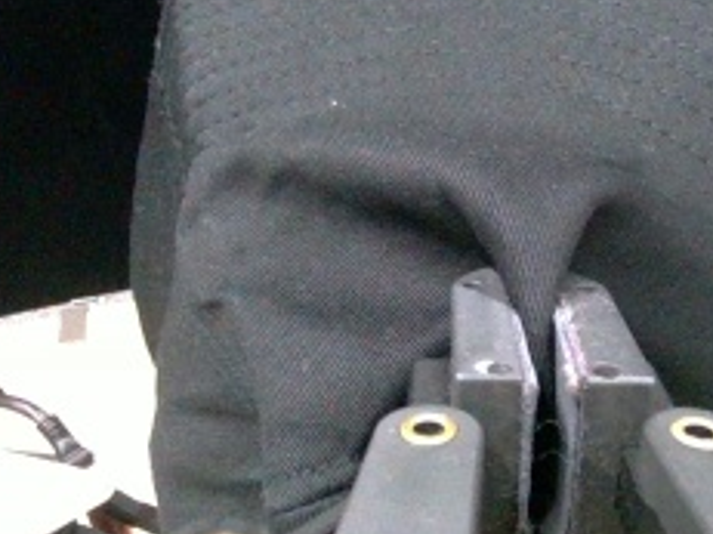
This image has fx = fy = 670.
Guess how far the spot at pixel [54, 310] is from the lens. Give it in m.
0.597
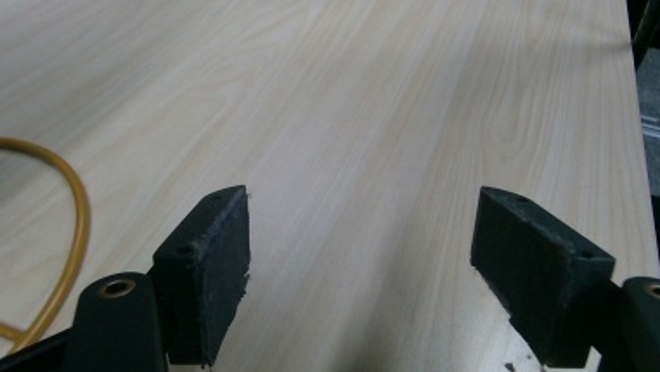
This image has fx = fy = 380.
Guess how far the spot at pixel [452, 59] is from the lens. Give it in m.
0.257
